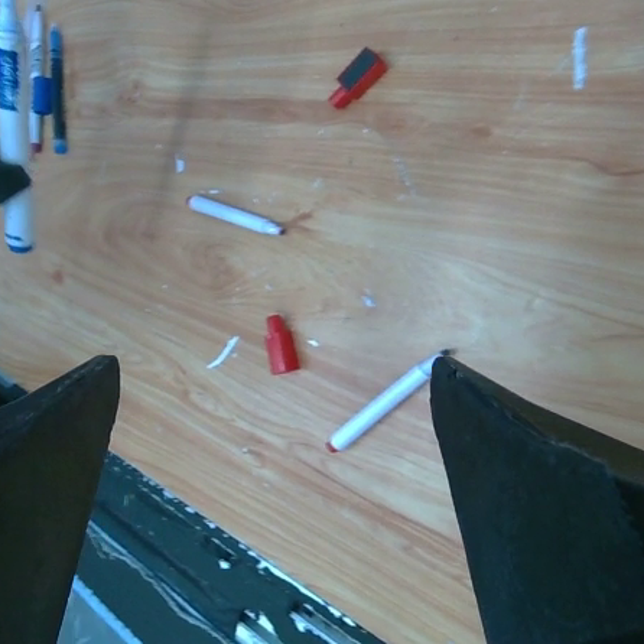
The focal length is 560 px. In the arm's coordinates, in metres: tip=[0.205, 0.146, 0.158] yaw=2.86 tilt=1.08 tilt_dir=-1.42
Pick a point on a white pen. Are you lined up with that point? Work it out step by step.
White pen: pixel (202, 204)
Spot straight below the gripper: (459, 349)
Error right in the image: about -0.166 m
Error up in the image: about 0.091 m
Image right, in the arm's axes = (cos(yaw), sin(yaw)) = (cos(2.86), sin(2.86)) = (-0.961, 0.278)
Image up, in the arm's axes = (-sin(yaw), cos(yaw)) = (-0.278, -0.961)
Move = error right * image right + error up * image up = -0.166 * (-0.961, 0.278) + 0.091 * (-0.278, -0.961) = (0.134, -0.134) m
Goal = tip + move = (0.205, 0.146) + (0.134, -0.134) = (0.339, 0.012) m
Distance to move = sqrt(0.134^2 + (-0.134)^2) = 0.190 m
Lined up (within 0.02 m)? 0.190 >= 0.02, so no
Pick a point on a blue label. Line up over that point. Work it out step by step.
Blue label: pixel (3, 58)
Spot straight below the gripper: (459, 349)
Error right in the image: about -0.143 m
Error up in the image: about 0.128 m
Image right, in the arm's axes = (cos(yaw), sin(yaw)) = (cos(2.86), sin(2.86)) = (-0.961, 0.278)
Image up, in the arm's axes = (-sin(yaw), cos(yaw)) = (-0.278, -0.961)
Move = error right * image right + error up * image up = -0.143 * (-0.961, 0.278) + 0.128 * (-0.278, -0.961) = (0.102, -0.163) m
Goal = tip + move = (0.205, 0.146) + (0.102, -0.163) = (0.307, -0.017) m
Distance to move = sqrt(0.102^2 + (-0.163)^2) = 0.192 m
Lined up before moving (within 0.02 m)? 0.192 >= 0.02, so no
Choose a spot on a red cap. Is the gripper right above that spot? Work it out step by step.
Red cap: pixel (279, 341)
Spot straight below the gripper: (459, 349)
Error right in the image: about -0.102 m
Error up in the image: about 0.003 m
Image right, in the arm's axes = (cos(yaw), sin(yaw)) = (cos(2.86), sin(2.86)) = (-0.961, 0.278)
Image up, in the arm's axes = (-sin(yaw), cos(yaw)) = (-0.278, -0.961)
Move = error right * image right + error up * image up = -0.102 * (-0.961, 0.278) + 0.003 * (-0.278, -0.961) = (0.097, -0.031) m
Goal = tip + move = (0.205, 0.146) + (0.097, -0.031) = (0.302, 0.115) m
Distance to move = sqrt(0.097^2 + (-0.031)^2) = 0.102 m
Lined up (within 0.02 m)? 0.102 >= 0.02, so no
